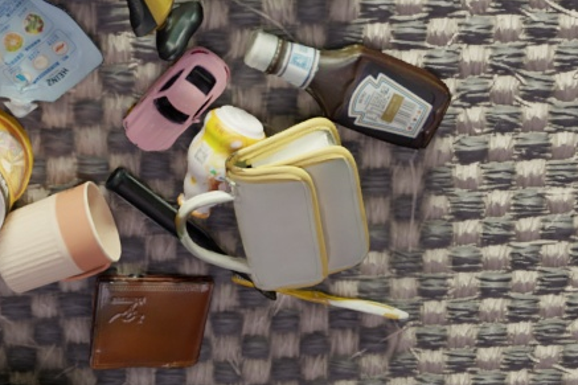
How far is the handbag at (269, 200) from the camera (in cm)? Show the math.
Opposite edges: (185, 248), (358, 171)
Actual size parallel to the image plane: about 18.1 cm
Size in pixels = sqrt((358 - 185)^2 + (248 - 171)^2) = 189 px
Focal length: about 1210 px
Depth = focal length * actual size / size in pixels = 1210 * 18.1 / 189 = 115.9 cm
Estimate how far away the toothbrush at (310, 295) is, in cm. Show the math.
Opposite edges: (232, 279), (409, 316)
Actual size parallel to the image plane: about 18.7 cm
Size in pixels = sqrt((409 - 232)^2 + (316 - 279)^2) = 181 px
Depth = focal length * actual size / size in pixels = 1210 * 18.7 / 181 = 125.0 cm
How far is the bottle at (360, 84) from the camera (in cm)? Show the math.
Opposite edges: (249, 44), (441, 121)
Actual size parallel to the image plane: about 19.6 cm
Size in pixels = sqrt((441 - 249)^2 + (121 - 44)^2) = 207 px
Depth = focal length * actual size / size in pixels = 1210 * 19.6 / 207 = 114.6 cm
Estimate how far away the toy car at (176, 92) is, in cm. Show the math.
Opposite edges: (217, 55), (137, 147)
Actual size parallel to the image plane: about 11.7 cm
Size in pixels = sqrt((217 - 137)^2 + (147 - 55)^2) = 122 px
Depth = focal length * actual size / size in pixels = 1210 * 11.7 / 122 = 116.0 cm
